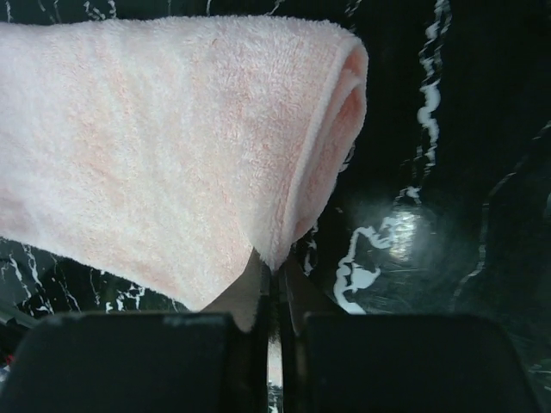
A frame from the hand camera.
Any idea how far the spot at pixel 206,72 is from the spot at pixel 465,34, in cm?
The distance is about 10.5 cm.

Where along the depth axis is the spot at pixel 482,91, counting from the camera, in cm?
Close to 13.9 cm.

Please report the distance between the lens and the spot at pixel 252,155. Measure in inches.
5.0 in, roughly.

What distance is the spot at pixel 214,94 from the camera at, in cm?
Maybe 13.3 cm.

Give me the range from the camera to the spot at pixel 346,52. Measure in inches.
I'd say 4.4 in.

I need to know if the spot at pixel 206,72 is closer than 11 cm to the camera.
No

